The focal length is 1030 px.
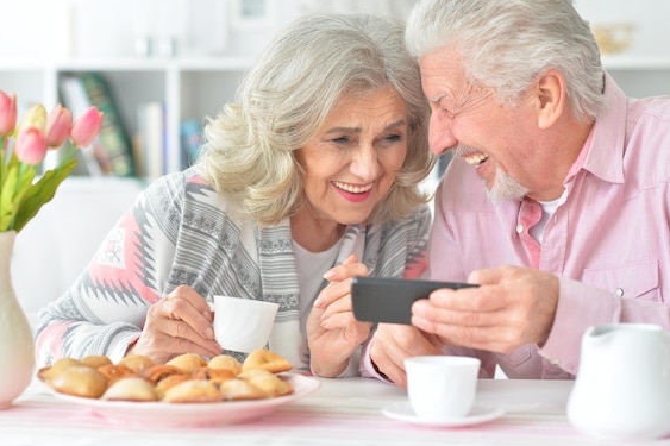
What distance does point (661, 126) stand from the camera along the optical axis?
1.72 m

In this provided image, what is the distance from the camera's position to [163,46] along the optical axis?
4227mm

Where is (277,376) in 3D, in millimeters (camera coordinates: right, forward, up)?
(-75, 1351, -202)

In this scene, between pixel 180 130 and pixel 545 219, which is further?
pixel 180 130

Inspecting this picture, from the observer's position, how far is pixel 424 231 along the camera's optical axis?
217cm

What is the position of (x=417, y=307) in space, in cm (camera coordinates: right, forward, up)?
(10, 129, -11)

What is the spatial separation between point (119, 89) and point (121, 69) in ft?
0.63

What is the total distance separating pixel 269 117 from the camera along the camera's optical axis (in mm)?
1912

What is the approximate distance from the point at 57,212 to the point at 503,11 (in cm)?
177

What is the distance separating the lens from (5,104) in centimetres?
123

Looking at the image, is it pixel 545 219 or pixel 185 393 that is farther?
pixel 545 219

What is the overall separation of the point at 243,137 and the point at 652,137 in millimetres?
768

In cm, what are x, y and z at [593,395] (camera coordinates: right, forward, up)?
(28, 113, -19)

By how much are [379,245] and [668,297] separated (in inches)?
24.3

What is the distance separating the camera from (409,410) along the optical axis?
4.11 ft

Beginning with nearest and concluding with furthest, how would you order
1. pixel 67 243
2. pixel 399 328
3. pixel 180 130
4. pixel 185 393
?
pixel 185 393
pixel 399 328
pixel 67 243
pixel 180 130

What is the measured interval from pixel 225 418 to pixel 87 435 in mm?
154

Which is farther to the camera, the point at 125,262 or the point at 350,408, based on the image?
the point at 125,262

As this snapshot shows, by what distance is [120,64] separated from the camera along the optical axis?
4.18m

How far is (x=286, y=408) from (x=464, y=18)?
0.79m

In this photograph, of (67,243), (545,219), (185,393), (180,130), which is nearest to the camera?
(185,393)

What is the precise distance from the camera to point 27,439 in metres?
1.13

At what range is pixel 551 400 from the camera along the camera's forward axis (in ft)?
4.52
